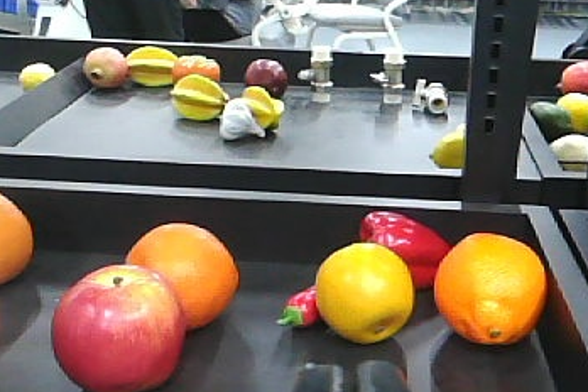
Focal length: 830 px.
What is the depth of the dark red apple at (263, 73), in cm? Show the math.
Actual size ≈ 7.7 cm
Opposite edges: (247, 66), (287, 84)
Size in the image = √((287 − 247)² + (84 − 66)²) = 44 px
Distance from the camera = focal length × actual size / size in the image = 830 × 7.7 / 44 = 145.2 cm
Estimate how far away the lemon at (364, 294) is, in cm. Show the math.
Actual size ≈ 8.3 cm
Opposite edges: (348, 245), (380, 339)
Size in the image = √((380 − 348)² + (339 − 245)²) = 99 px
Distance from the camera = focal length × actual size / size in the image = 830 × 8.3 / 99 = 69.6 cm
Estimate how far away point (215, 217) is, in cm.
85.3
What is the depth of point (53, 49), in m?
1.608
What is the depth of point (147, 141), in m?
1.251
